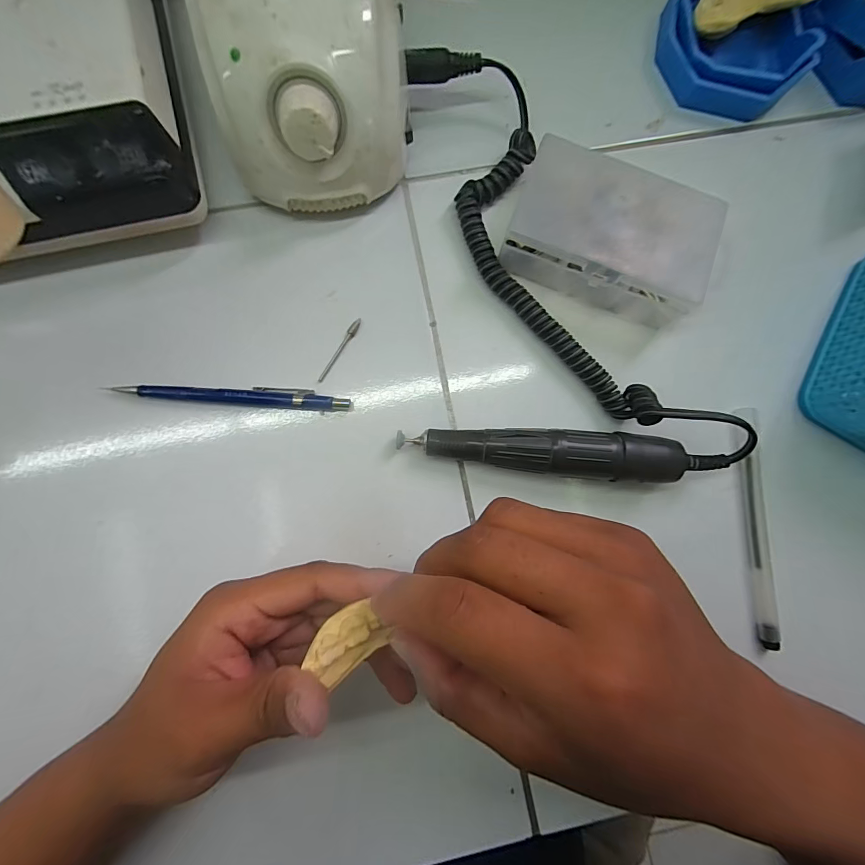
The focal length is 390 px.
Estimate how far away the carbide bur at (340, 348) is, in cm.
23.9
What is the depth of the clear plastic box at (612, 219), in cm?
23.4
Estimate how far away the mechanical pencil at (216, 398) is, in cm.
22.8
